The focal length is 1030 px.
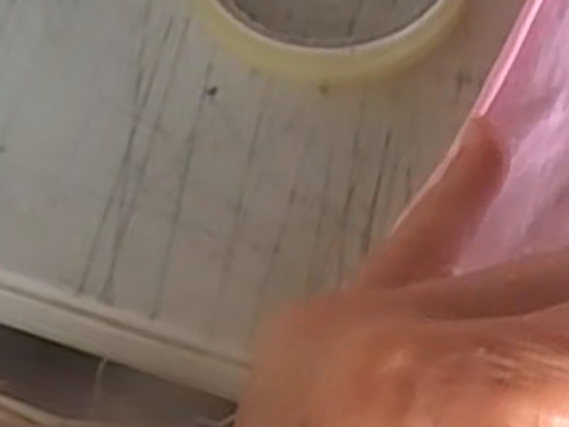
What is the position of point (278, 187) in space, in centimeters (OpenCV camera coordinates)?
(-0.2, -0.7, 28.6)

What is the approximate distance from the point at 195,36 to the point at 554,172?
0.111 m

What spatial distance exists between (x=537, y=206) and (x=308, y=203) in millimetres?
62

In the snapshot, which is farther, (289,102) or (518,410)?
(289,102)

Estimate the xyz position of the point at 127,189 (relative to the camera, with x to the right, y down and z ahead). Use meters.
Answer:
(-0.043, -0.007, 0.288)

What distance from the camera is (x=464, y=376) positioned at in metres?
0.136

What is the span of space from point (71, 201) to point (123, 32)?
55mm

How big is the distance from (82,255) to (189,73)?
0.060 meters

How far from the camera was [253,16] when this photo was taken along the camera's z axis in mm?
301

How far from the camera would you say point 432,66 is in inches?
11.60

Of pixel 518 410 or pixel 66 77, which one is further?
pixel 66 77

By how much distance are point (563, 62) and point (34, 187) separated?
0.153m

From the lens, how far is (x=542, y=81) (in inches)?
11.15

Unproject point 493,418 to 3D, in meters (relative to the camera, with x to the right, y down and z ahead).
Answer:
(0.027, 0.027, 0.133)

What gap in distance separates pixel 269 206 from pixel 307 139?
0.023 m

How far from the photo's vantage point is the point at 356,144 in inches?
11.36

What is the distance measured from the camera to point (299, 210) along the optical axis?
0.283 m

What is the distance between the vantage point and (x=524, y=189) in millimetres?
275

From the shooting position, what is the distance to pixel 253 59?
298 millimetres

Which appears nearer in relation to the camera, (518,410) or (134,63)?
(518,410)

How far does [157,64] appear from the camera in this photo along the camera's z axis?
0.301 m
